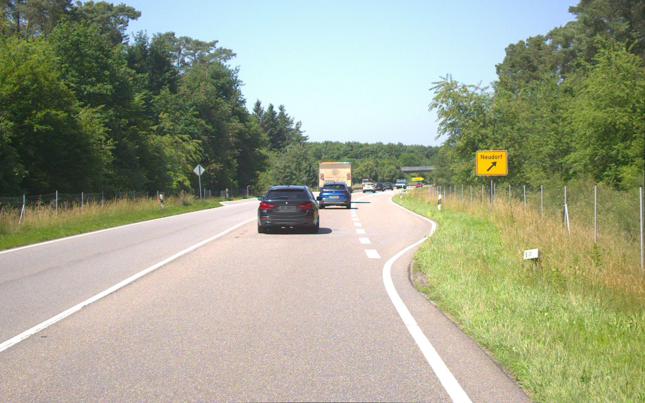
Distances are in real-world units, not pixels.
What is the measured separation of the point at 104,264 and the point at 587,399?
47.1 ft

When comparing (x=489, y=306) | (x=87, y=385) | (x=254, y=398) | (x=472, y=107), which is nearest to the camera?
(x=254, y=398)

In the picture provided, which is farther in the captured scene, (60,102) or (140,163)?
(140,163)

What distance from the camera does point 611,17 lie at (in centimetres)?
7678

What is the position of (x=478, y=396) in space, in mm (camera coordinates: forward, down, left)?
(8364, 1435, -1149)

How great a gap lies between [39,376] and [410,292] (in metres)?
7.91

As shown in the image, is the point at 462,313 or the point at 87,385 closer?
the point at 87,385

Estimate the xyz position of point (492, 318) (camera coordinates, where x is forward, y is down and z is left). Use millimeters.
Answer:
(12009, 1258, -1794)

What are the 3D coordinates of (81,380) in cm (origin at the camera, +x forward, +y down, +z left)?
(888, 141, 185)

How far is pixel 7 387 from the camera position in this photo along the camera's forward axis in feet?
27.9

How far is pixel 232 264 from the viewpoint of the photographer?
2146 cm

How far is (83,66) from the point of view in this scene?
69.6m

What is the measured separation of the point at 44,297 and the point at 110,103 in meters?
57.1

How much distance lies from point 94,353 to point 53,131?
155 ft

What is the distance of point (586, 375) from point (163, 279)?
10.2 metres

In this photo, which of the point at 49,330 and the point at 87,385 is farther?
the point at 49,330

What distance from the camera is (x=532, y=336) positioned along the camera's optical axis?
11.0 m

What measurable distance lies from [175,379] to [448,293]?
725 centimetres

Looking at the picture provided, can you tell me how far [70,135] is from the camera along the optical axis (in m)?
60.0

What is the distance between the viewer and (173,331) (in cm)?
1185

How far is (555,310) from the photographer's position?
13180 mm

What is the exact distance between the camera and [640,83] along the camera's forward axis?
69810 mm

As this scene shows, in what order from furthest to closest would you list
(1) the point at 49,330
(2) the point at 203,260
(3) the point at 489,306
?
(2) the point at 203,260 → (3) the point at 489,306 → (1) the point at 49,330
